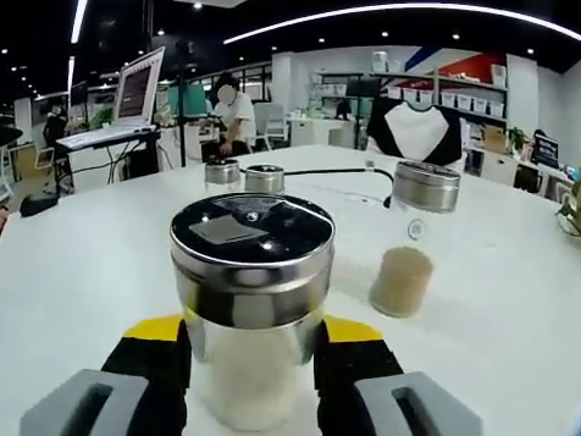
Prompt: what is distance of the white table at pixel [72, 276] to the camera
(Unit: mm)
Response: 200 millimeters

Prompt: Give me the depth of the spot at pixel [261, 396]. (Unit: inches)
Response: 3.4 inches

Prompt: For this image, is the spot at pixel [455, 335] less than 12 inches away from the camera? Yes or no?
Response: yes

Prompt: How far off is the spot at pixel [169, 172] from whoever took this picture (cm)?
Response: 60.7 centimeters

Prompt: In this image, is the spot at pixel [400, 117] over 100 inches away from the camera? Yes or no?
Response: no

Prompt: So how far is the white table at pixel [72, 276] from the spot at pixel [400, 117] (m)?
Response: 1.280 meters

